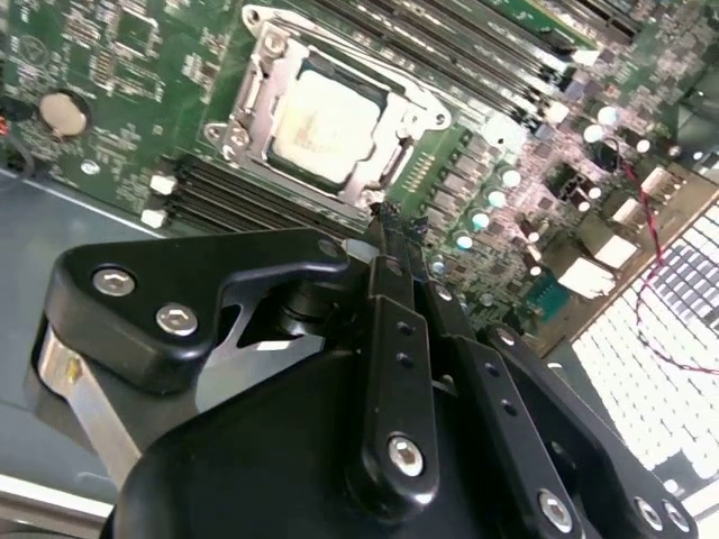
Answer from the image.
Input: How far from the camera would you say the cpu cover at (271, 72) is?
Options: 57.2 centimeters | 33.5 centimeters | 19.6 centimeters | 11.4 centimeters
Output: 19.6 centimeters
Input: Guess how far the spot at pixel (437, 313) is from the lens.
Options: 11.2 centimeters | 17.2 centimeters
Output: 11.2 centimeters
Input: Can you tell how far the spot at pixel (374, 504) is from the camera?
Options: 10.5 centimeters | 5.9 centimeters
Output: 5.9 centimeters
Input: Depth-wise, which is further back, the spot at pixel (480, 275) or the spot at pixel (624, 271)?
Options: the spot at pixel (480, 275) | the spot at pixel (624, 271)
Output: the spot at pixel (480, 275)
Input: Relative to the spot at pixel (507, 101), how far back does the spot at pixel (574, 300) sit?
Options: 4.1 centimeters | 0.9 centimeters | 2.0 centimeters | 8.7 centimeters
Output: 4.1 centimeters
